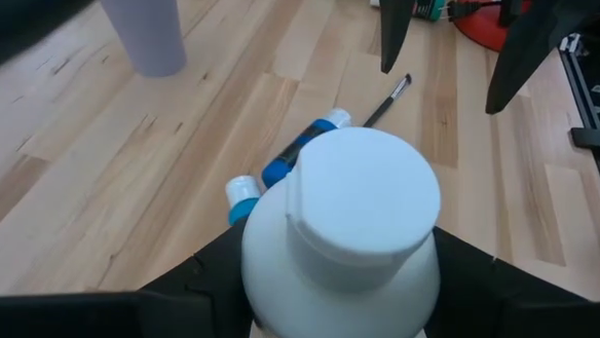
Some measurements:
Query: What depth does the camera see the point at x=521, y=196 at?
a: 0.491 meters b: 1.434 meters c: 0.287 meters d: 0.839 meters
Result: c
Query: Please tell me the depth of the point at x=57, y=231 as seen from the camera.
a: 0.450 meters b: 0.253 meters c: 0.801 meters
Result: b
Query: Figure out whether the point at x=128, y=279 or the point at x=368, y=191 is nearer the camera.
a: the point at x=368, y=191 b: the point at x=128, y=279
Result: a
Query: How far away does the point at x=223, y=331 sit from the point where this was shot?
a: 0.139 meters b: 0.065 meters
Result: b
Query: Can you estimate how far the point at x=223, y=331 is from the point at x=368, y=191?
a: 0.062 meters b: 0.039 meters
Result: b
